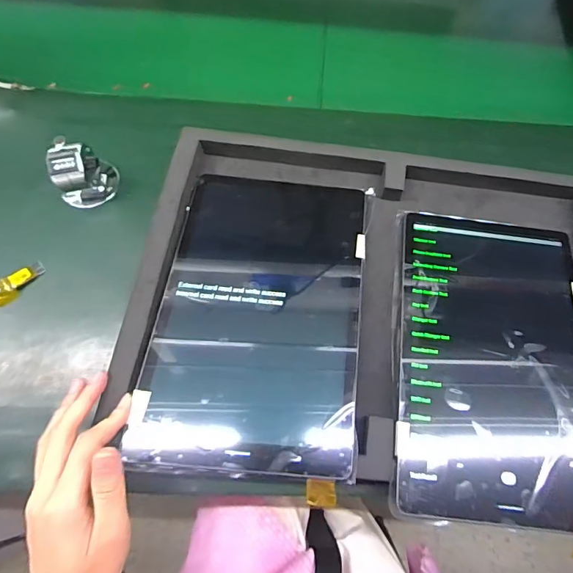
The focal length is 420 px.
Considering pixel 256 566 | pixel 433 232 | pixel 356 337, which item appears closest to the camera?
pixel 356 337

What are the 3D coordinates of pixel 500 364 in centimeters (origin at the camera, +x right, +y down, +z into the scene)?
(18.6, 6.6, 35.2)

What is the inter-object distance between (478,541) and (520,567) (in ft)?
0.30

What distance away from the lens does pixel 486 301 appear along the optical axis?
1.230 feet

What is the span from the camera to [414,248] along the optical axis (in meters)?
0.40

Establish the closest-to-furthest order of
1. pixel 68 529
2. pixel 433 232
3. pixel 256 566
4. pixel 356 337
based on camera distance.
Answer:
pixel 68 529
pixel 356 337
pixel 433 232
pixel 256 566

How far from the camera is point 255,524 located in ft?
1.71

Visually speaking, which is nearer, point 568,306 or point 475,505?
point 475,505

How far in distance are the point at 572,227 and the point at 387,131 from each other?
0.733 feet

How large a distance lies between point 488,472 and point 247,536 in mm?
306

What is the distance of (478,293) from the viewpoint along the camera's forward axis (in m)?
0.38

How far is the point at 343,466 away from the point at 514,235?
0.28m

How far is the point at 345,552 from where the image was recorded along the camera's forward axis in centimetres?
51.1

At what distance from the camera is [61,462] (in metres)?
0.31

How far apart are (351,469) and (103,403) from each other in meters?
0.19

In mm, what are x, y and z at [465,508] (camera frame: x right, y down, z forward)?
(132, 160, 312)

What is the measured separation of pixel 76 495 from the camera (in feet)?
0.98

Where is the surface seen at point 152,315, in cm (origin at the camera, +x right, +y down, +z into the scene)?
(-10.6, 2.1, 36.9)

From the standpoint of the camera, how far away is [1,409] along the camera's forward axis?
396 millimetres

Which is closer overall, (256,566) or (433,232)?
(433,232)

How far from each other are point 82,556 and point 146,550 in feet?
2.77

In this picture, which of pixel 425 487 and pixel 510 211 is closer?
pixel 425 487

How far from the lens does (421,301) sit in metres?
0.38
